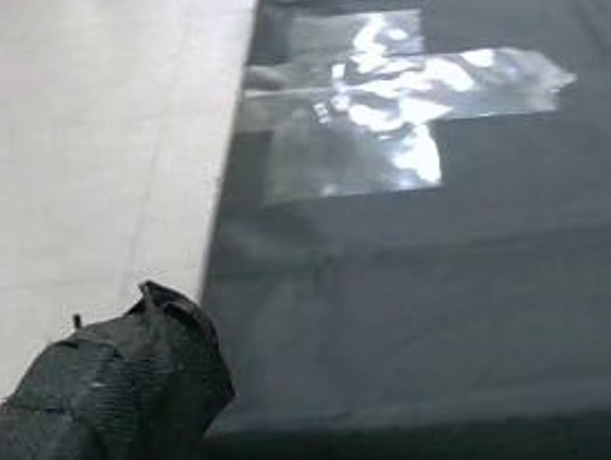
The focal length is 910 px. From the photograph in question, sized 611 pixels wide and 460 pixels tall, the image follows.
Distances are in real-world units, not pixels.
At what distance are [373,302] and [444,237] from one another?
0.116 ft

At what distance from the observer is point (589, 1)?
1.311ft

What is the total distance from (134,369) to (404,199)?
205 millimetres

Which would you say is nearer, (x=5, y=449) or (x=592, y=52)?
(x=5, y=449)

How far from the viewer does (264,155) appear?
1.043 ft

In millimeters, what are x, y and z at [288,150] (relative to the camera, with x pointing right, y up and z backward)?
(-5, 27, -319)

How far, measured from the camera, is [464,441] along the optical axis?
8.09 inches

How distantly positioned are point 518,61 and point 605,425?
0.192m

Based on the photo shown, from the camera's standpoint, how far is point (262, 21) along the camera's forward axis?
42.2 cm

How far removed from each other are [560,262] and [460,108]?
0.327 ft

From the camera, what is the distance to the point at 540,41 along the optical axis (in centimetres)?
37.1

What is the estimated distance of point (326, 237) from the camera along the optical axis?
27.3 centimetres

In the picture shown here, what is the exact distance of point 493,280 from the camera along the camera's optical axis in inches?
9.64

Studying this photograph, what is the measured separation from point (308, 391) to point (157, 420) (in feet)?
0.443

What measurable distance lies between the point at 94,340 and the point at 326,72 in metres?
0.289

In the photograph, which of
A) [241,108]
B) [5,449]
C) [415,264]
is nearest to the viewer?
[5,449]

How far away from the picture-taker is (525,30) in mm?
381

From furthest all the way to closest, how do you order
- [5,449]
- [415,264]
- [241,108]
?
1. [241,108]
2. [415,264]
3. [5,449]

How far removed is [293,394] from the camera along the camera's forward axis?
0.720 feet

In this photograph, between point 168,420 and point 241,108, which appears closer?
point 168,420

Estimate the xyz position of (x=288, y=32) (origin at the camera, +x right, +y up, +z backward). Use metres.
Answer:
(-0.006, 0.086, -0.407)

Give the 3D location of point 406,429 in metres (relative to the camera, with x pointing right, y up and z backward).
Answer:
(0.023, -0.046, -0.208)
